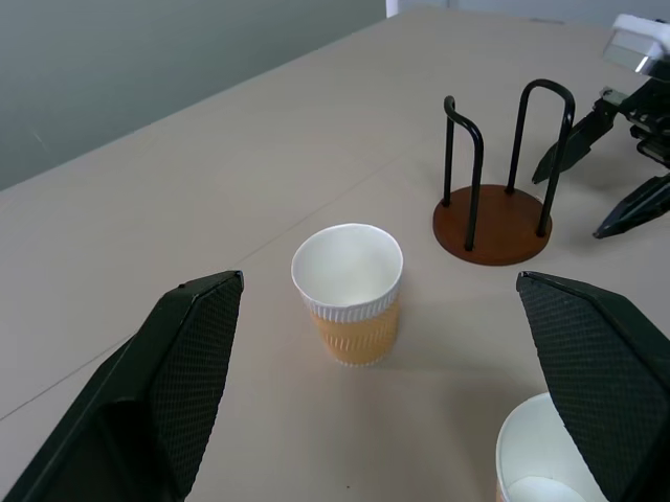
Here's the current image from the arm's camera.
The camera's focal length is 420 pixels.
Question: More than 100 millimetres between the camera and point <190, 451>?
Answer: No.

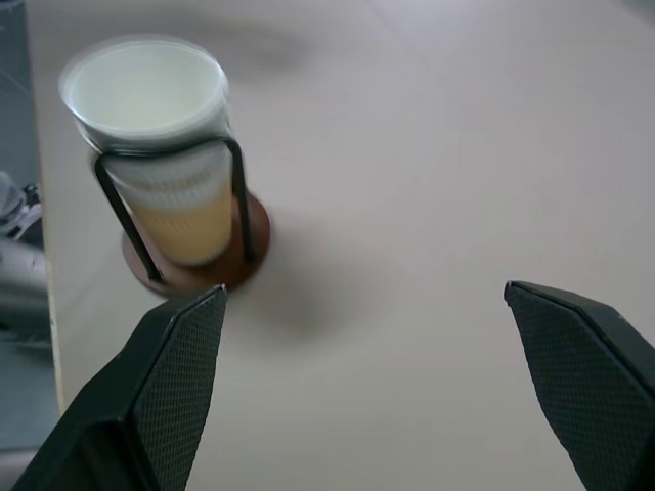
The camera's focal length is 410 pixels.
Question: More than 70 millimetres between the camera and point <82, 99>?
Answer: Yes.

